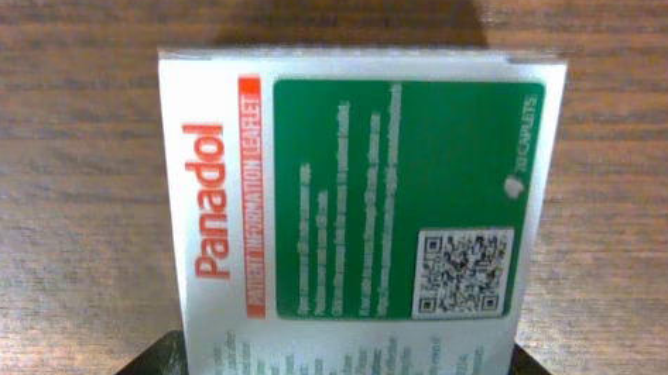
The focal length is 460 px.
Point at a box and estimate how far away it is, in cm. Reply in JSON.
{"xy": [360, 155], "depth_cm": 5.7}
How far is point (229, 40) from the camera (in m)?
0.081
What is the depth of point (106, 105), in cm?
8.4
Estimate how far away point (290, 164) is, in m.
0.058
